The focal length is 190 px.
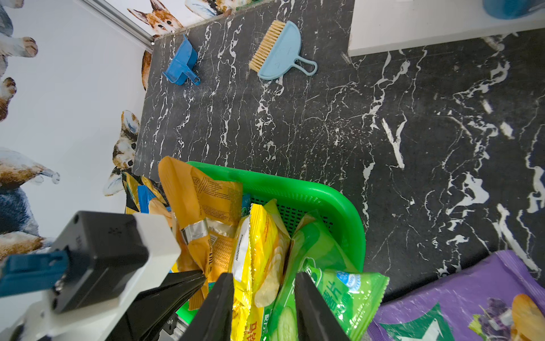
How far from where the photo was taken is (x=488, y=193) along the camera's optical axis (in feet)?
0.803

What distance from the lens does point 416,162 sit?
0.285m

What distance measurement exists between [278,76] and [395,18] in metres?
0.213

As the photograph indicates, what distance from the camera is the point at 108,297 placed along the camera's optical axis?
103 mm

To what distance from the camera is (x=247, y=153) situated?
0.439 m

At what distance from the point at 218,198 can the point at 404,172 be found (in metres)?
0.282

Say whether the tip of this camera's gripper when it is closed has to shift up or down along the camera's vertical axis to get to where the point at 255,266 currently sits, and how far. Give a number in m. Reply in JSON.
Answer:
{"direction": "down", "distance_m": 0.044}

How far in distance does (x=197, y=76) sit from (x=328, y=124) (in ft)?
1.269

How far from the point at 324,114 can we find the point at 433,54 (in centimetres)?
17.4

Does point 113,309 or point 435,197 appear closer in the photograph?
point 113,309

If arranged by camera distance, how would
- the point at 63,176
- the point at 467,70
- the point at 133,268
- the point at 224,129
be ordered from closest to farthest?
the point at 133,268 < the point at 467,70 < the point at 224,129 < the point at 63,176

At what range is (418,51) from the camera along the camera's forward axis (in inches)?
11.78

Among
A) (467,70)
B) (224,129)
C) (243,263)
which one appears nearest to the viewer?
(243,263)

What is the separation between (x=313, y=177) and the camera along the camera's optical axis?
1.174 ft

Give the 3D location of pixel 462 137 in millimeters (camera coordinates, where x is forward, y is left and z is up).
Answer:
(263, -274, 45)

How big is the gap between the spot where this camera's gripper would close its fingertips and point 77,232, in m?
0.099

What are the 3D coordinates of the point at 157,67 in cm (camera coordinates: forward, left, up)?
(67.0, 37.5, 34.6)

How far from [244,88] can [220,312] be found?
0.462m

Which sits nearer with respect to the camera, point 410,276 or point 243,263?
point 243,263

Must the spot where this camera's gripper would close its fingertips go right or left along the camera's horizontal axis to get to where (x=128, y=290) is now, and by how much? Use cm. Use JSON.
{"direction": "left", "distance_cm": 7.6}

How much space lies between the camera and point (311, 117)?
0.372m

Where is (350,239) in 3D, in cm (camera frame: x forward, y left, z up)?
(23.9, -10.8, -7.8)

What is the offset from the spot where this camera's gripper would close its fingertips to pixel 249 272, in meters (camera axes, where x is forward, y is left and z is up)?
(0.113, 0.016, -0.051)

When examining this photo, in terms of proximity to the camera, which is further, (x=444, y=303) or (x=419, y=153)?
(x=419, y=153)

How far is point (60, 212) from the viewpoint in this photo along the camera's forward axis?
0.581m

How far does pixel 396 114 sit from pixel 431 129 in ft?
0.166

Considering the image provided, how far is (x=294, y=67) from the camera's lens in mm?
403
